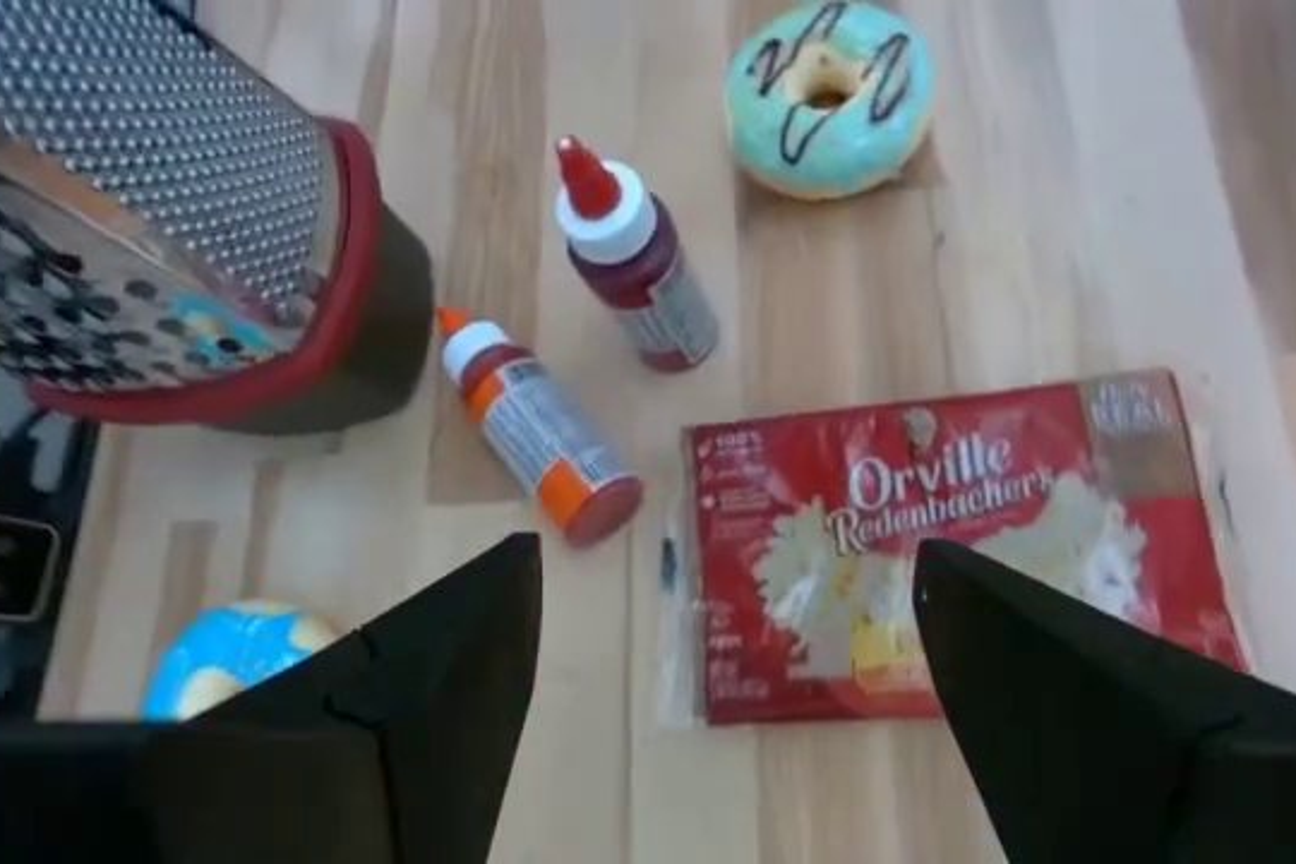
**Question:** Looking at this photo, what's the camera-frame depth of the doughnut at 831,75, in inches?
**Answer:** About 12.0 in

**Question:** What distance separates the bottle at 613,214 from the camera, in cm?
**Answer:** About 22.7 cm

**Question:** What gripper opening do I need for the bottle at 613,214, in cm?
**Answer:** About 3.3 cm

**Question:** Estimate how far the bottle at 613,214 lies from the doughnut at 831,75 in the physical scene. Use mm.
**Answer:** About 136 mm

